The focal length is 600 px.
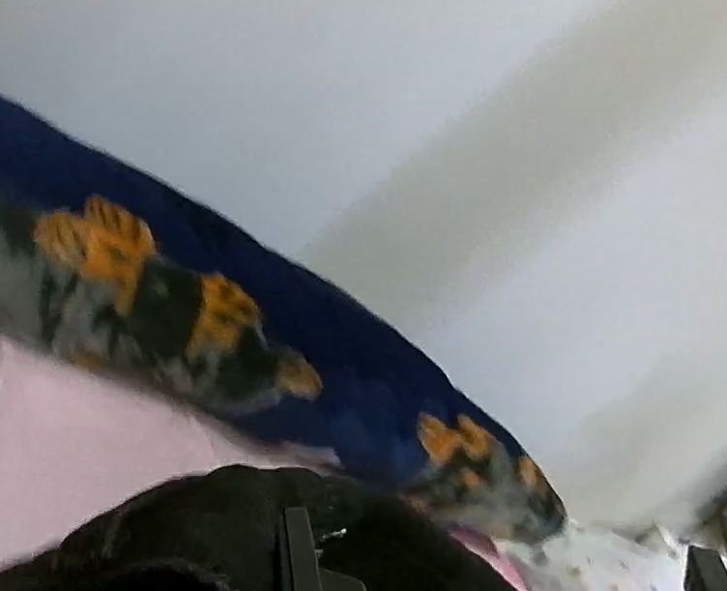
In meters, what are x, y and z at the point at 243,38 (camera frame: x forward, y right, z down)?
(0.422, -0.084, -0.199)

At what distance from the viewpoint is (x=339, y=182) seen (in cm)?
52.4

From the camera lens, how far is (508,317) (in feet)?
2.281

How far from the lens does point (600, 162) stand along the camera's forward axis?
59.8cm

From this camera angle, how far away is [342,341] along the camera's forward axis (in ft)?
1.572

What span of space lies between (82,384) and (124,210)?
0.386 ft

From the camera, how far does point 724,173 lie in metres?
0.665

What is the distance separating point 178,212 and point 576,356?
59.2 cm

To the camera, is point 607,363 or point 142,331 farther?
point 607,363

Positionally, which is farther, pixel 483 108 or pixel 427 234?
pixel 427 234

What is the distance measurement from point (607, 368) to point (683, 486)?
0.697 meters

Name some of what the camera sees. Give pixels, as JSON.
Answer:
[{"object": "pants", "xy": [200, 537]}]

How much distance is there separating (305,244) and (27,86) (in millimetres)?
283

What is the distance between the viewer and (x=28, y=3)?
34.7cm

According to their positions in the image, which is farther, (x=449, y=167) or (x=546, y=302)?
(x=546, y=302)

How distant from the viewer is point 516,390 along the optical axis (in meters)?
0.789

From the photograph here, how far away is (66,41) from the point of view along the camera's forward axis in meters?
0.375

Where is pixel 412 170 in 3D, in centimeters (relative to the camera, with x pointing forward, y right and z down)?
(54.0, 4.7, -11.4)
